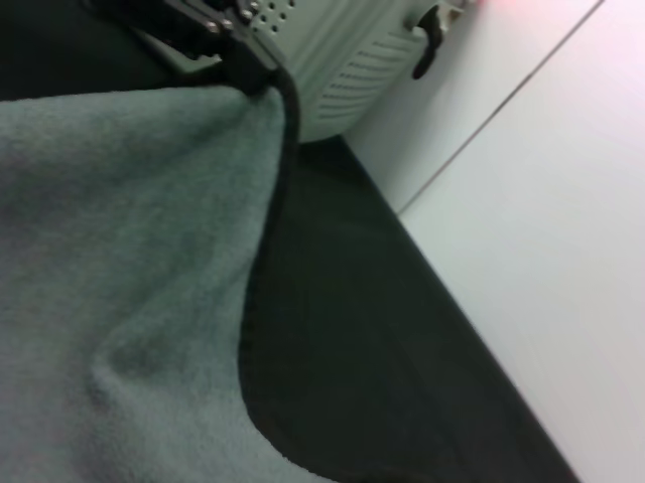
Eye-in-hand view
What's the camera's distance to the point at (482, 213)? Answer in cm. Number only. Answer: 53.0
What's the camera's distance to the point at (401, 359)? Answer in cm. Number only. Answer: 38.3
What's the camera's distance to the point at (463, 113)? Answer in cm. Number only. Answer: 55.2
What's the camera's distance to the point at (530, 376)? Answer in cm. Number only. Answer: 48.3
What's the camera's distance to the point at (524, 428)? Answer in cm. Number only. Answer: 43.3
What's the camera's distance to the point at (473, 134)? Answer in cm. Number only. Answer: 54.4
